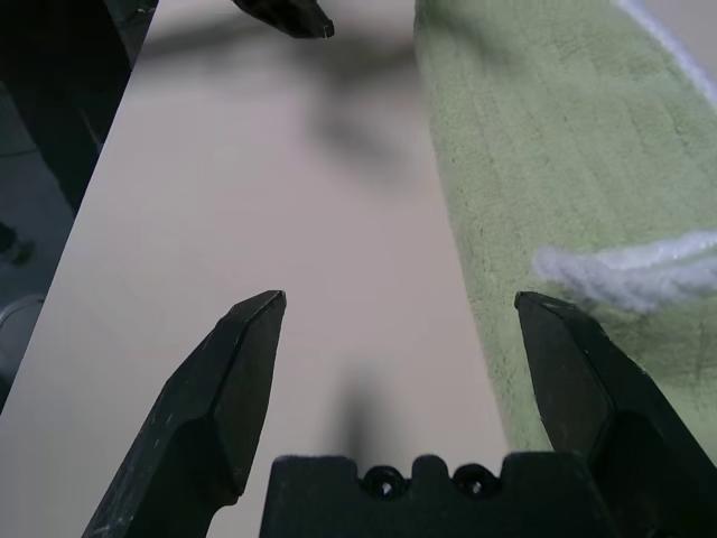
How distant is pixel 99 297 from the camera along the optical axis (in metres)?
0.205

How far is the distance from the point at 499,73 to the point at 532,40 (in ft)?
0.108

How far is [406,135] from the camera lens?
0.739 ft

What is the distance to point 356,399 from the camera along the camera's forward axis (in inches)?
6.28

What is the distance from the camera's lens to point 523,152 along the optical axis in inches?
7.87

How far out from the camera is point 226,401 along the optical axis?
3.34 inches

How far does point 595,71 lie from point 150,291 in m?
0.244

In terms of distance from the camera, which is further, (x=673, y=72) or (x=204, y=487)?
(x=673, y=72)

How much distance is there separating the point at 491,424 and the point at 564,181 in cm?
10.9

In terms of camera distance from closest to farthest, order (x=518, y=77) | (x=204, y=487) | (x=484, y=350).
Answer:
(x=204, y=487) < (x=484, y=350) < (x=518, y=77)

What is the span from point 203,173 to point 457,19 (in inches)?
6.91

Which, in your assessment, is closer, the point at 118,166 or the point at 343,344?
the point at 343,344

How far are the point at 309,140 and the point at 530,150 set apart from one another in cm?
11.2

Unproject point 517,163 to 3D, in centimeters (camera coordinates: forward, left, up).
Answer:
(19.7, -7.5, 4.9)

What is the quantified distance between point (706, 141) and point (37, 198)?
4.759 feet

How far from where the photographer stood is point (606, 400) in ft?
0.260

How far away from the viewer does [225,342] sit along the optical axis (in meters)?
0.095

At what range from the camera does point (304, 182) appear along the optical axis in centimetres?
22.1

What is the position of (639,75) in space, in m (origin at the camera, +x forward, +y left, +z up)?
(0.213, -0.142, 0.096)

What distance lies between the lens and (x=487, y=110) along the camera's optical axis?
0.722 feet

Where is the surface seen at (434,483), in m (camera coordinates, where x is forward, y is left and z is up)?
(0.064, -0.012, -0.031)

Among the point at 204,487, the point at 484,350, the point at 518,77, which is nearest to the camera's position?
the point at 204,487
